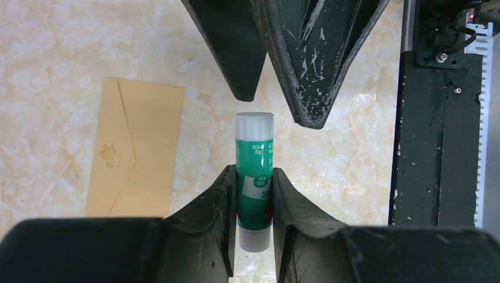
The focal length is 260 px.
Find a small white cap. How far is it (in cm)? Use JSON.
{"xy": [254, 239], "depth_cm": 13.2}
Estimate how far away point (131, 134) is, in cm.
35.1
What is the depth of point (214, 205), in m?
0.088
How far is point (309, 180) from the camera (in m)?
0.358
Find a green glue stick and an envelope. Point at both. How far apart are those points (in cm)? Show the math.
Green glue stick: at (254, 122), depth: about 12.0 cm
Envelope: at (141, 107), depth: about 35.4 cm
Offset across the image: about 16.2 cm
Depth offset = 35.4 - 12.0 = 23.4 cm
Distance = sqrt(offset across the image^2 + depth offset^2) = sqrt(16.2^2 + 23.4^2) = 28.5 cm
